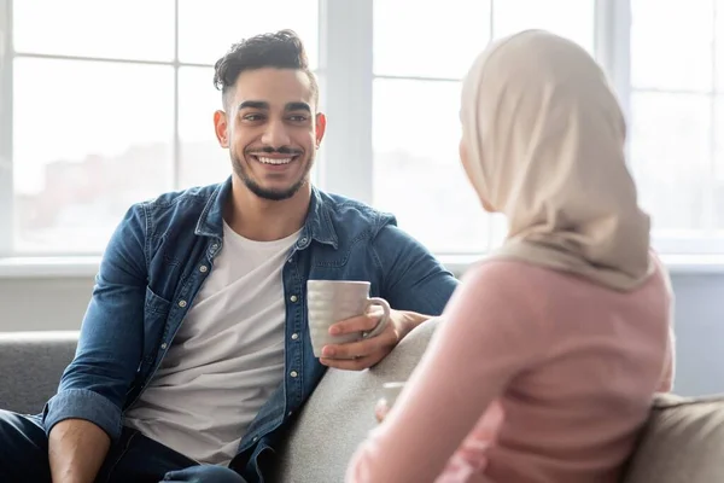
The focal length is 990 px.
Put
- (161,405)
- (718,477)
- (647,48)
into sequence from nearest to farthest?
(718,477)
(161,405)
(647,48)

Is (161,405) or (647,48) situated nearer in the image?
(161,405)

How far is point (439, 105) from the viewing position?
3.45 m

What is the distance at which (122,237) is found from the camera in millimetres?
2211

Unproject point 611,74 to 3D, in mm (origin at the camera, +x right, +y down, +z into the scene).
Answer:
(901, -604, 3598)

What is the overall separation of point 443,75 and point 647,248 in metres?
2.47

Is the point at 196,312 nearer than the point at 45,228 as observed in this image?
Yes

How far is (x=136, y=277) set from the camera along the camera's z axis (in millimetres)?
2178

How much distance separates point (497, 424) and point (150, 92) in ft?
7.46

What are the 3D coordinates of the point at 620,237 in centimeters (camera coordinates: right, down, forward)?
(26, 0, 101)

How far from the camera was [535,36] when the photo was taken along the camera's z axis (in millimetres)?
1073

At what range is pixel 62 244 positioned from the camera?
3.04 m

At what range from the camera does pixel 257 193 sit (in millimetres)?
2225

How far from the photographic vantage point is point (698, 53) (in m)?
3.78

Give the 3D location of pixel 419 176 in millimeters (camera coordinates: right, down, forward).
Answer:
(198, -223, 3441)

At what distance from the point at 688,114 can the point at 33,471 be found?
2.74 meters

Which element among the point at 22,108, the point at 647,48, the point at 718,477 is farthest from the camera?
the point at 647,48

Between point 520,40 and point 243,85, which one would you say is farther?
point 243,85

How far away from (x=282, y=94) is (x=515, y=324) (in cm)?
140

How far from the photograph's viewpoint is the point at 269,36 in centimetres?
233

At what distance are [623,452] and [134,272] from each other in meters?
1.32

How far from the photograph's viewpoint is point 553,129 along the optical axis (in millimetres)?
1025

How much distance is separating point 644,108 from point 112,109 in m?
1.92
